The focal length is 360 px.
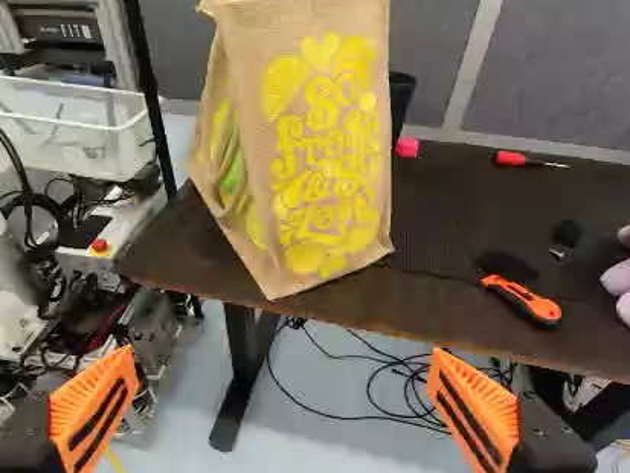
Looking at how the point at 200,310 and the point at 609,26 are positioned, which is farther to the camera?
the point at 200,310

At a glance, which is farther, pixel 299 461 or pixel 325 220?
pixel 299 461

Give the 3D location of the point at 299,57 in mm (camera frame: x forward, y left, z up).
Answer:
(381, 16, 173)

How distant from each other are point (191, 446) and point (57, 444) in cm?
95.9

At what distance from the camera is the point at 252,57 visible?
0.360 m

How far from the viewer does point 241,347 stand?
0.901 meters

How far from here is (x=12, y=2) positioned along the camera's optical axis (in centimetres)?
275.4

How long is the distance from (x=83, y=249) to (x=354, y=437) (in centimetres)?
83.0

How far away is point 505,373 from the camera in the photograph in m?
1.143

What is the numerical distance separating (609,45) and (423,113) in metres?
0.362

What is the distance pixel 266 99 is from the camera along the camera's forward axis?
1.250 ft

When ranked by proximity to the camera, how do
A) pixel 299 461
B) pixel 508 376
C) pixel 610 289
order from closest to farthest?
pixel 610 289 → pixel 299 461 → pixel 508 376

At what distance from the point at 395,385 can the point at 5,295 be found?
101.6cm

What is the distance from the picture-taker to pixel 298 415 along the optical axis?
99.3 centimetres

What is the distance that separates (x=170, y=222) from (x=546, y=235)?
64.9 cm

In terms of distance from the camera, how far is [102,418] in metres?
0.131

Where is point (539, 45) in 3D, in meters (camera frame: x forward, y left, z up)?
(0.831, -0.453, 0.384)

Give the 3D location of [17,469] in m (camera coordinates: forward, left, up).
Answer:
(0.094, 0.089, -0.069)

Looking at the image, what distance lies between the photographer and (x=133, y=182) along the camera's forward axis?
876 mm

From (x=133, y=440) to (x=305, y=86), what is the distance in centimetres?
97.6

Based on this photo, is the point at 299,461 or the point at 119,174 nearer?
the point at 119,174

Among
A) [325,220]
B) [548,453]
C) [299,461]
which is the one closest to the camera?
[548,453]

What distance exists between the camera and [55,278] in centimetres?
72.4
